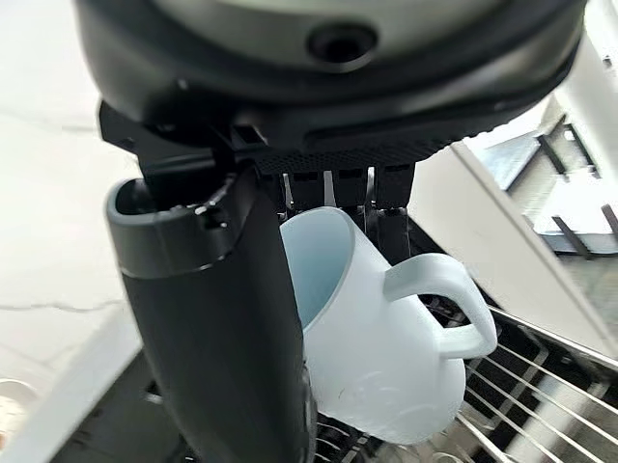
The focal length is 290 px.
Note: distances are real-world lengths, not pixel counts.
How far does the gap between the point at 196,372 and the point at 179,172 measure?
0.042 m

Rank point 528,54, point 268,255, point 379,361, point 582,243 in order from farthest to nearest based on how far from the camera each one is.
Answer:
point 582,243
point 379,361
point 268,255
point 528,54

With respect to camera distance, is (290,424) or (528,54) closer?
(528,54)

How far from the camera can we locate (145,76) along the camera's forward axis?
46 mm

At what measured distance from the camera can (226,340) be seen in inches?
2.39

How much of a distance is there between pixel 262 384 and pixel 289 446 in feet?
0.076

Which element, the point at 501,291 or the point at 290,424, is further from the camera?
the point at 501,291

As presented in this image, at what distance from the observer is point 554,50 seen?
0.045 metres

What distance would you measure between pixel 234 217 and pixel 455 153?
0.345m

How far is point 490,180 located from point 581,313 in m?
0.293

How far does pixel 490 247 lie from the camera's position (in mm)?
372

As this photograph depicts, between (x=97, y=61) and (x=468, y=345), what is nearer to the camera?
(x=97, y=61)

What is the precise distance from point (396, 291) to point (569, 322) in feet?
1.642

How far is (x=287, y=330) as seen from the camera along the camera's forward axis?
73mm

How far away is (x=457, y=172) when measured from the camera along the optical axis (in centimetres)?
33.9

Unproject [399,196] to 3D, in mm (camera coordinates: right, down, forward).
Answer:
(42, -21, 137)

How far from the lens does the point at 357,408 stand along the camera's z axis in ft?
0.394

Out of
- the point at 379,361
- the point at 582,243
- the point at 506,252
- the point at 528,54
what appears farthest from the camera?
the point at 582,243

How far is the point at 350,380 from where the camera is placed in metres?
0.114

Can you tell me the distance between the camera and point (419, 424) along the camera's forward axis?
0.139m

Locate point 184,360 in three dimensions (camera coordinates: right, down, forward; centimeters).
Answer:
(-2.6, 2.5, 6.0)

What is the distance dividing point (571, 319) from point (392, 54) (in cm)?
57.9

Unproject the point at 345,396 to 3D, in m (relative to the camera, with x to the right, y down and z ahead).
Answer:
(0.014, 0.062, 0.115)
